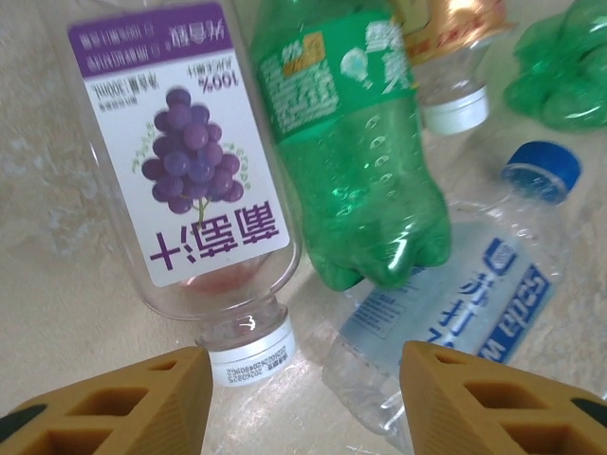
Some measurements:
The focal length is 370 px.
(1) An arrow drawn on the photo from the grape-label bottle seen at (158, 78) to the green bottle seen at (336, 80) points which way horizontally, right or left? Return JSON.
Solution: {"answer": "right"}
(2) If the arm must grab whichever item is horizontally nearer the right edge of the image, which does it take, the grape-label bottle seen at (158, 78) or the green bottle seen at (336, 80)? Return JSON.
Solution: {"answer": "the green bottle"}
